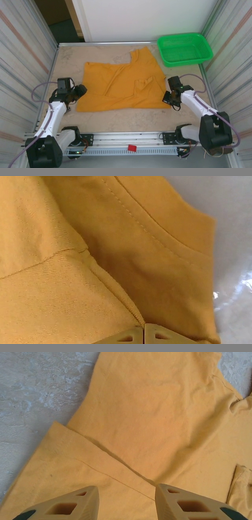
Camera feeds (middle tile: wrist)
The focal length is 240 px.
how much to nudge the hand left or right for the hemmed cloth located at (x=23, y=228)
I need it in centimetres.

In the left-right direction, the hemmed cloth located at (x=23, y=228) is displaced from the claw by 5.8 centimetres to the left.

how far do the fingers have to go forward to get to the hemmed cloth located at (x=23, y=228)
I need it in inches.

The approach-axis offset between the TCP and the hemmed cloth located at (x=23, y=228) is 1.4 inches.

